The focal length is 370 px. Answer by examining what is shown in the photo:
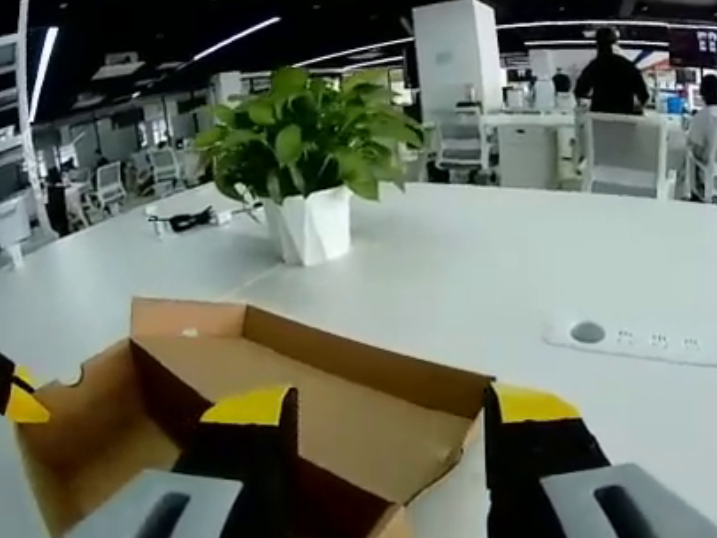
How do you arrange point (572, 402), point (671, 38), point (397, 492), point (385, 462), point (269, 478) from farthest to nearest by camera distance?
point (671, 38) > point (572, 402) > point (385, 462) > point (397, 492) > point (269, 478)

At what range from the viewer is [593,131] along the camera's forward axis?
60.37 inches

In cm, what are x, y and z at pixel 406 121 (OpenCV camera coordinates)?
(7.7, -24.4, 58.0)

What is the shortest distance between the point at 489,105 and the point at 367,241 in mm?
5263

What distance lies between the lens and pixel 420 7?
476.3 centimetres

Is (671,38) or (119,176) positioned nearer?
(671,38)

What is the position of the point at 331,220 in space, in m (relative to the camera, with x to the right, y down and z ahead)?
(-0.045, -0.081, 0.619)

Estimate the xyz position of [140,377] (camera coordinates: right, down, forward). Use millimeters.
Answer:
(-217, 113, 316)

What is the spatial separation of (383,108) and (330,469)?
0.540 m

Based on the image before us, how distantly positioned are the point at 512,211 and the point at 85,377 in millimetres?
782

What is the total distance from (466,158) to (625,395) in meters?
3.075

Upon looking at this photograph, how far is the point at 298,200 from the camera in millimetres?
563

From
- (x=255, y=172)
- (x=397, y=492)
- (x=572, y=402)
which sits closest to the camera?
(x=397, y=492)

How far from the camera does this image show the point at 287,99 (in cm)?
51.4

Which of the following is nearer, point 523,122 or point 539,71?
point 523,122

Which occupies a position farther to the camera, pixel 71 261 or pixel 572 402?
pixel 71 261

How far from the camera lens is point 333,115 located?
1.799 ft

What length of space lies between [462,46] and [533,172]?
3.169 metres

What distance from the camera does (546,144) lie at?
105.53 inches

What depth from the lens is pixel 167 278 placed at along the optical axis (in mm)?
670

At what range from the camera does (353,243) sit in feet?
2.329

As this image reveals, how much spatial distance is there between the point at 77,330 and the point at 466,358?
621 mm

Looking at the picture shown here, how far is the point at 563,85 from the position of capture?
177.01 inches
